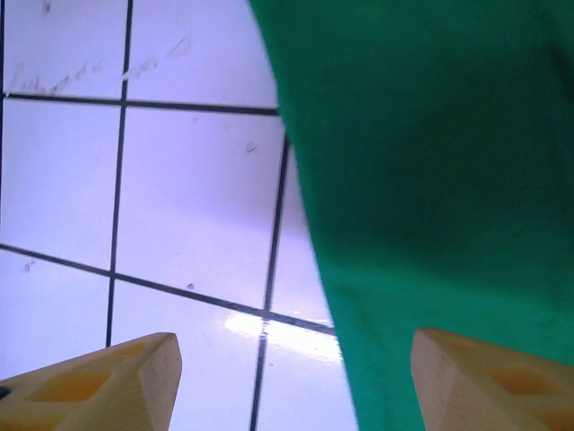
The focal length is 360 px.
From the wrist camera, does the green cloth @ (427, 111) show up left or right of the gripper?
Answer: right
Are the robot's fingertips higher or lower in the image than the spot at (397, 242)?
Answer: lower
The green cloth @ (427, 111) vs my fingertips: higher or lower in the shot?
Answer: higher
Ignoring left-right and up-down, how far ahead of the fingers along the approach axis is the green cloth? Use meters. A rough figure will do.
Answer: approximately 0.08 meters
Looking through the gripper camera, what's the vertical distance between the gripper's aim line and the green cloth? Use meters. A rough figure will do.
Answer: up 0.05 meters
